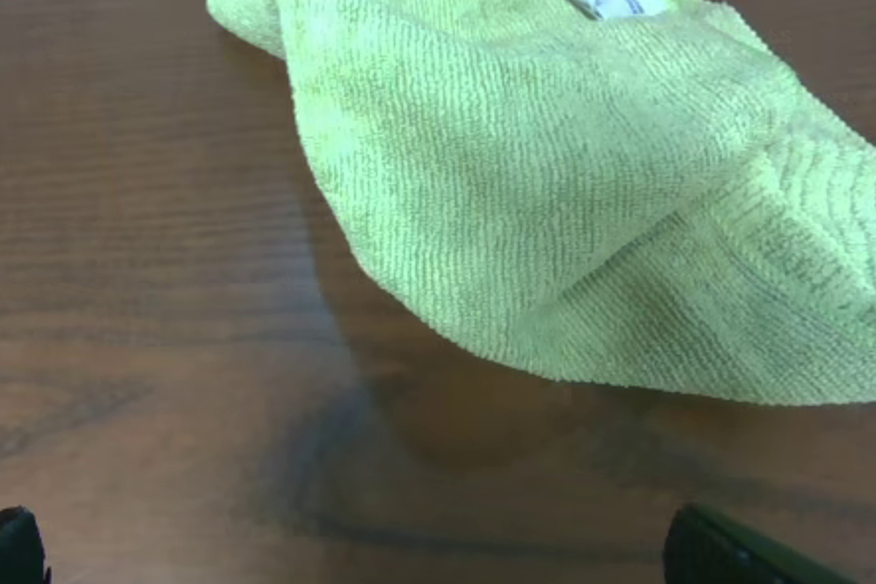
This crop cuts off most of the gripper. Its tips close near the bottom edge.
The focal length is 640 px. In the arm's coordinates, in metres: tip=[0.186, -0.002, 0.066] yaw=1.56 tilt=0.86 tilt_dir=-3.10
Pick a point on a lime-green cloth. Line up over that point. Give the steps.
Lime-green cloth: at (612, 202)
Going straight down, the gripper lands at: (361, 581)
Gap right in the image ≈ 0.060 m
Gap up in the image ≈ 0.080 m
Image right, in the arm's axes = (cos(yaw), sin(yaw)) = (cos(1.56), sin(1.56)) = (0.011, 1.000)
Image up, in the arm's axes = (-sin(yaw), cos(yaw)) = (-1.000, 0.011)
Move = gap right · image right + gap up · image up = 0.060 · (0.011, 1.000) + 0.080 · (-1.000, 0.011) = (-0.079, 0.061) m
Goal = tip + move = (0.186, -0.002) + (-0.079, 0.061) = (0.107, 0.059) m
Length of the move = √((-0.079)² + 0.061²) = 0.100 m
Lined up to begin with (within 0.02 m)? 0.100 ≥ 0.02, so no
